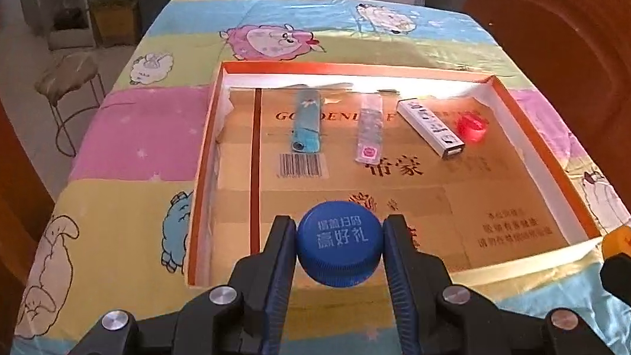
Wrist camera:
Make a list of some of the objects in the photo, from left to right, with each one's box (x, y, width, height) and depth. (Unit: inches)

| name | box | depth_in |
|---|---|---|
| brown stool | [35, 52, 70, 105] | 37.9 |
| blue plastic packet | [291, 88, 30, 65] | 12.1 |
| white small box | [397, 99, 68, 59] | 12.3 |
| red bottle cap | [456, 113, 32, 31] | 13.3 |

